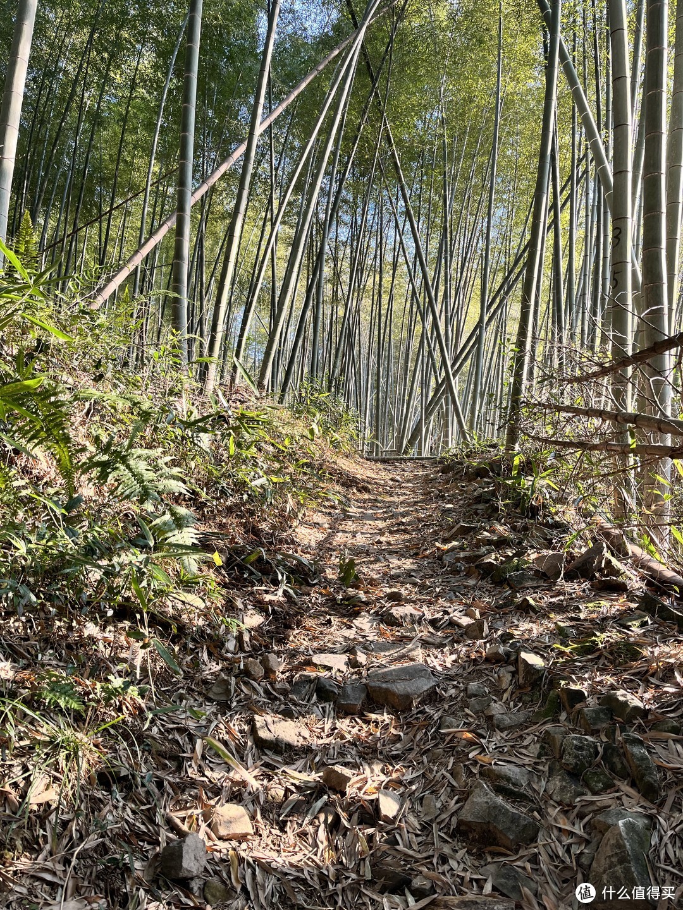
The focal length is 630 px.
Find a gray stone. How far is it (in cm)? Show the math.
Pixel: (496, 821)
Opposite edges: (463, 806), (535, 839)
Apparent span = √((535 − 463)² + (839 − 806)²) = 79 px
Real span ≈ 19.9 cm
Distance = focal length × real span / apparent span = 630 × 19.9 / 79 = 158.7 cm
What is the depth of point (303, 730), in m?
1.98
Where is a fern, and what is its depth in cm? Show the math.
Pixel: (138, 473)
Opposite edges: (87, 462), (186, 490)
Apparent span = √((186 − 87)² + (490 − 462)²) = 103 px
Real span ≈ 35.4 cm
Distance = focal length × real span / apparent span = 630 × 35.4 / 103 = 216.5 cm
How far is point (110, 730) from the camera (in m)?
1.69
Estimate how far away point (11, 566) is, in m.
1.85
